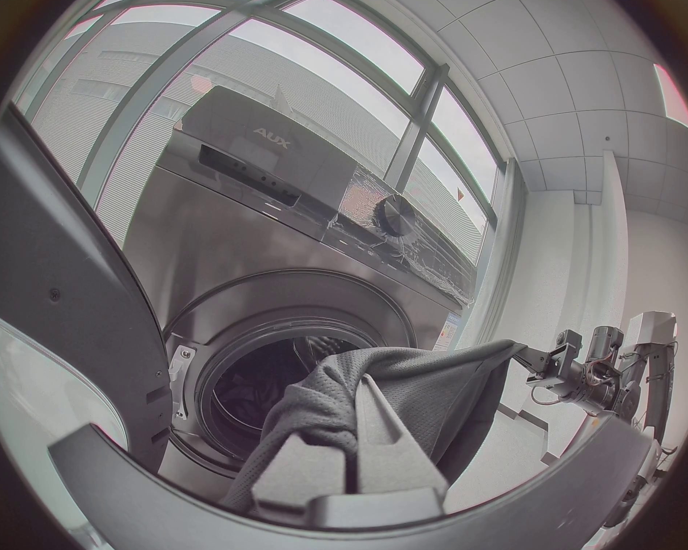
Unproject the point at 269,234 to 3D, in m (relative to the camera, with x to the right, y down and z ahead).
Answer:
(-0.082, -0.044, 0.195)

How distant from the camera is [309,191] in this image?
0.19m

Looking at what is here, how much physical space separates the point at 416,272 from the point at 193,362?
1.114 ft

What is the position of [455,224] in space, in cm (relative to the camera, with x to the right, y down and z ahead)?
(102.4, -46.9, 154.4)

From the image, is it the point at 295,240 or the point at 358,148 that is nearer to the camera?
the point at 295,240

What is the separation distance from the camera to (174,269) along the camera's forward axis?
161 millimetres

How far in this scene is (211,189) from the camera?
161 millimetres

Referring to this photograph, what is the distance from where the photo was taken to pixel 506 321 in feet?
5.79

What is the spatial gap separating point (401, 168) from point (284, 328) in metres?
1.16

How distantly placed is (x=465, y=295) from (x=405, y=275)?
186 mm

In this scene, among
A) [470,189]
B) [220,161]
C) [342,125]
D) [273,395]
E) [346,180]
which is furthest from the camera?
[470,189]

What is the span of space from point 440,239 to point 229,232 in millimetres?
324

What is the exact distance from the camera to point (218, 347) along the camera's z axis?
197 mm

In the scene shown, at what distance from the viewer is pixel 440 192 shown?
1.37 meters

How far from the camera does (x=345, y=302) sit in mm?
258

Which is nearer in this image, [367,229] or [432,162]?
[367,229]

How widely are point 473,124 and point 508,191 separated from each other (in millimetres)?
840

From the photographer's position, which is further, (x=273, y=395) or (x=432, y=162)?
(x=432, y=162)

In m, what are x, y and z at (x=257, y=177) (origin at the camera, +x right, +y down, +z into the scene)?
(-0.091, -0.103, 0.175)

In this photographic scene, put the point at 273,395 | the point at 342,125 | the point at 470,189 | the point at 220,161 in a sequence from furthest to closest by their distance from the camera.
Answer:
the point at 470,189, the point at 342,125, the point at 273,395, the point at 220,161

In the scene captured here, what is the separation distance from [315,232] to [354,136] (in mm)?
1140

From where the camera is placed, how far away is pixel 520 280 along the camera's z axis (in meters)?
1.75

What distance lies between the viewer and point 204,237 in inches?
6.64
